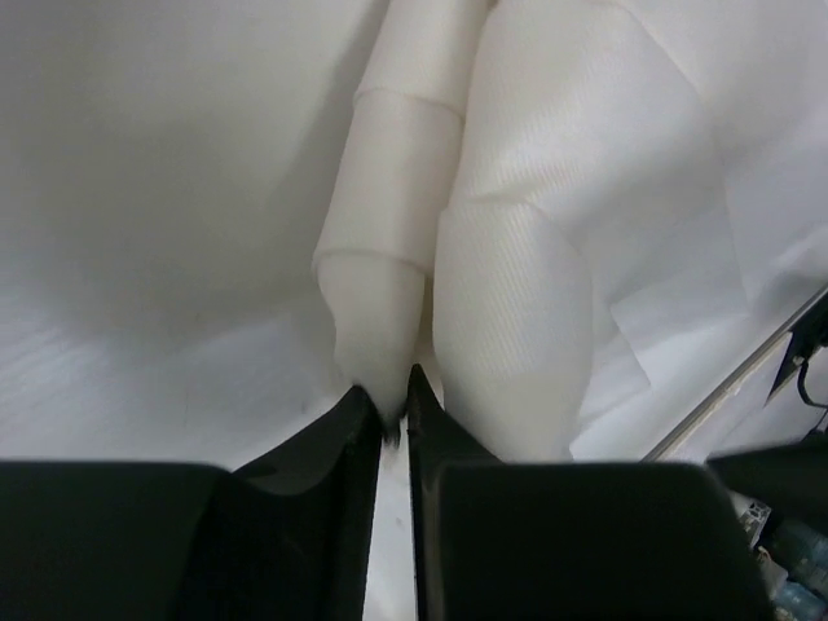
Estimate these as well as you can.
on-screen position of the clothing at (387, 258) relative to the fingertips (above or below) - Above.
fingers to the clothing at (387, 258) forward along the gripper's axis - 0.013 m.
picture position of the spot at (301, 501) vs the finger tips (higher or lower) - Lower.
